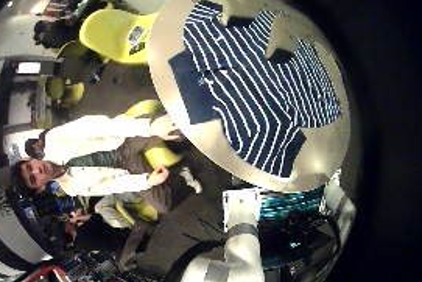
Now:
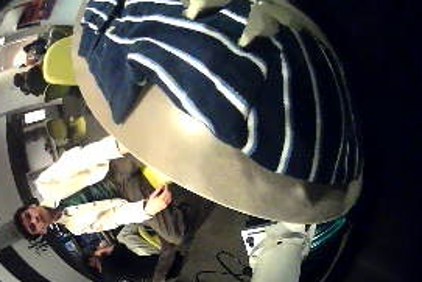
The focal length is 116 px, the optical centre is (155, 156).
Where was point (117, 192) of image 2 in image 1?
[120, 163]
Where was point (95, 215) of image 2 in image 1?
[97, 179]
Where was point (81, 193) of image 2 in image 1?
[90, 157]
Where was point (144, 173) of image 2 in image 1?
[145, 154]
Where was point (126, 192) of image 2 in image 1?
[129, 165]
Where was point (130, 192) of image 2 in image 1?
[132, 165]
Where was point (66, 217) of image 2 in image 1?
[67, 176]
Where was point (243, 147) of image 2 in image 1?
[237, 150]
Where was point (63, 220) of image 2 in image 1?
[62, 178]
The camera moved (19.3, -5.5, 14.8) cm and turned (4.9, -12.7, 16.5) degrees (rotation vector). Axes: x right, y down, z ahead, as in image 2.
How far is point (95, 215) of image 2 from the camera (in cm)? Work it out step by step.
Same point in image 1: (97, 179)
Lens distortion: too large to triangulate
Depth by eye ~ 57.1 cm
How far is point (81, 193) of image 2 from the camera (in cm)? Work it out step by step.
Same point in image 1: (90, 157)
Lens distortion: too large to triangulate
Depth by eye ~ 58.3 cm
